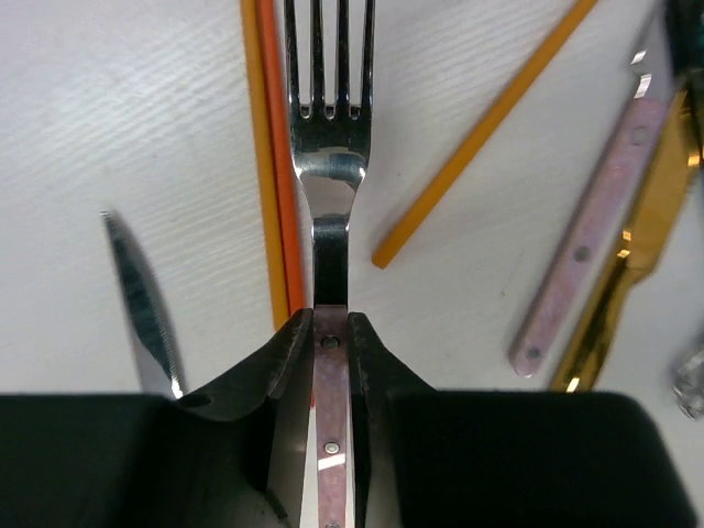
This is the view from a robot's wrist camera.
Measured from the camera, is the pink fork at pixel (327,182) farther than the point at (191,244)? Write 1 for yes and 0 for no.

0

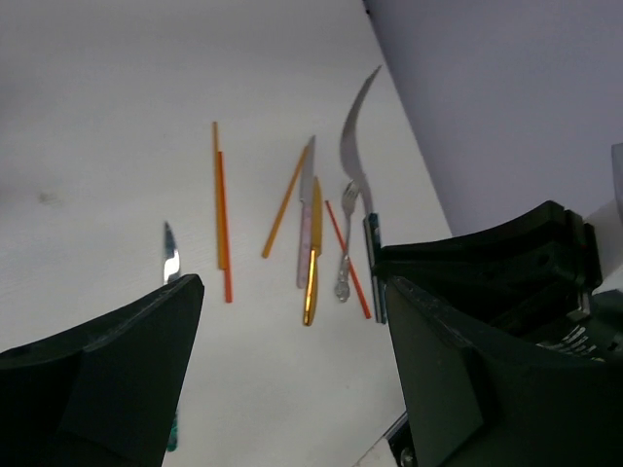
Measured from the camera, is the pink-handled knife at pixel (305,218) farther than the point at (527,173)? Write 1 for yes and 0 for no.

0

